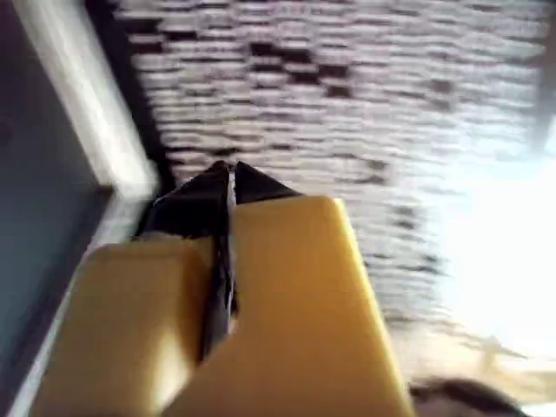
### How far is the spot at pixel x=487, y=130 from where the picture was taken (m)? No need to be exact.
0.60 m.

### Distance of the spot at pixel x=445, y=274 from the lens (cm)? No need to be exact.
77 cm.

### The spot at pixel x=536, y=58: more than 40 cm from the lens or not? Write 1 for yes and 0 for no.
1

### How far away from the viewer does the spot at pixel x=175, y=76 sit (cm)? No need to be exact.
57 cm.

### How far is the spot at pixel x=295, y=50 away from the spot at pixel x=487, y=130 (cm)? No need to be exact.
27 cm.

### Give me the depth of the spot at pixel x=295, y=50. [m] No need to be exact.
0.54 m.

